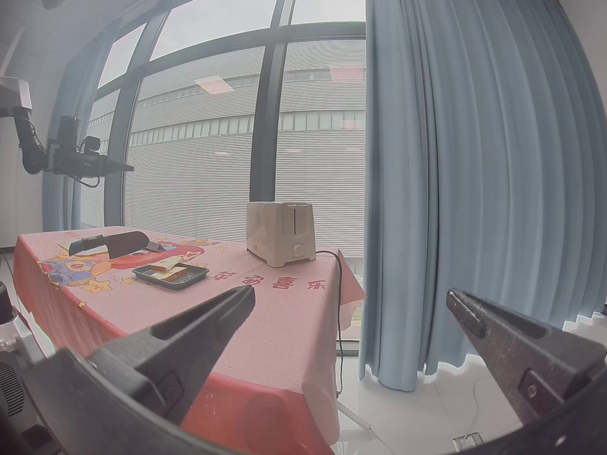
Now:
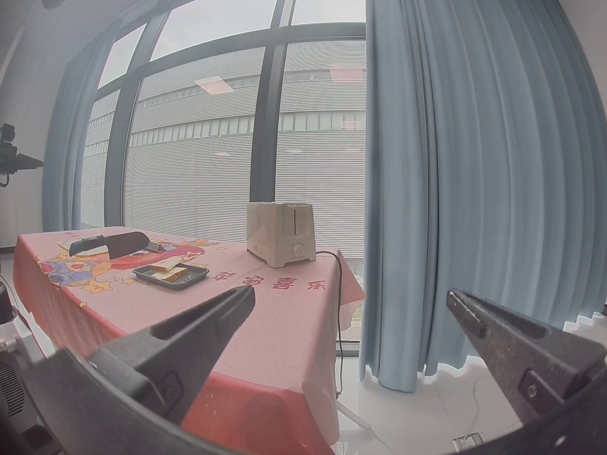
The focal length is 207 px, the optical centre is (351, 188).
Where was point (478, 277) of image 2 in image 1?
[477, 277]
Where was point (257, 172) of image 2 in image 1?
[257, 172]
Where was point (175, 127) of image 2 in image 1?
[175, 126]
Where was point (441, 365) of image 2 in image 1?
[441, 364]
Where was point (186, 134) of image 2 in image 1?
[185, 134]
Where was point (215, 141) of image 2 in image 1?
[214, 142]
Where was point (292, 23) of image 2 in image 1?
[292, 22]
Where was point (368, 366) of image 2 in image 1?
[368, 366]
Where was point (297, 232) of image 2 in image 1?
[297, 231]
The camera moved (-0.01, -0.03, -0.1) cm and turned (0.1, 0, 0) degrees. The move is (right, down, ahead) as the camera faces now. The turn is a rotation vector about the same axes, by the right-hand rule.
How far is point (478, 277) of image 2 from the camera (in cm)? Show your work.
Same point in image 1: (477, 277)
Lens distortion: too large to triangulate
Depth ~ 86.9 cm
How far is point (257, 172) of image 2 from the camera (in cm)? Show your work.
Same point in image 1: (257, 172)
Lens distortion: small
Without the rotation = (257, 172) rotated by (-0.1, 0, 0) degrees = (257, 172)
Shift in x = 257 - 257 = 0 px, too small to triangulate
Depth ~ 102.8 cm
